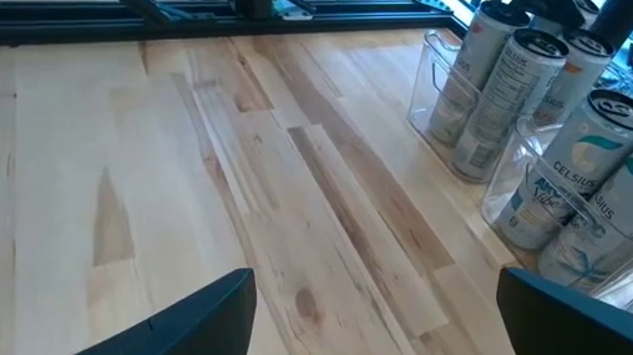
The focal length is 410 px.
Q: Along the gripper's axis, how far is the silver-white soda can seen at [590, 56] ahead of the jaws?
A: 32.6 cm
Q: Is the gripper to the left of the silver-white soda can seen at [590, 56] in the image? Answer yes or no.
A: yes
Q: by how far is the silver-white soda can seen at [590, 56] above or below the gripper axis in the wrist cam image
A: up 6.2 cm
